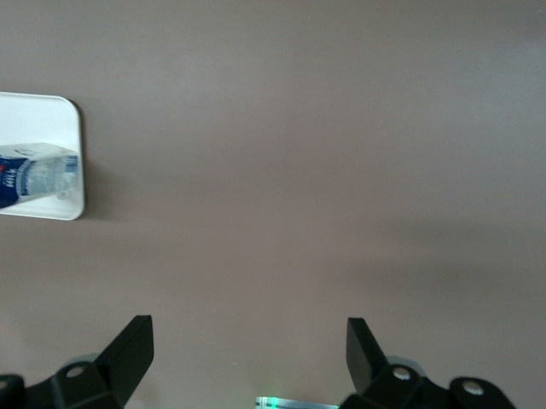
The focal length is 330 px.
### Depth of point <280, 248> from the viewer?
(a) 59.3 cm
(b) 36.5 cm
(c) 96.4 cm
a

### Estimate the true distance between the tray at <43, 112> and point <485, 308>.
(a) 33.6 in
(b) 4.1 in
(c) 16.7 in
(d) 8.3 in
a

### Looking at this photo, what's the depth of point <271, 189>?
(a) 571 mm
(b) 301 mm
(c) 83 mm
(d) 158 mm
a

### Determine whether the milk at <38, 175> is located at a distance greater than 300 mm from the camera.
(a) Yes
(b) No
a

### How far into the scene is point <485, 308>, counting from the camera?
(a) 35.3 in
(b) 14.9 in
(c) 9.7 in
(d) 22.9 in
d

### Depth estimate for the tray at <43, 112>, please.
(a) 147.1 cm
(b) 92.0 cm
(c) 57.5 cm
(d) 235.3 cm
c

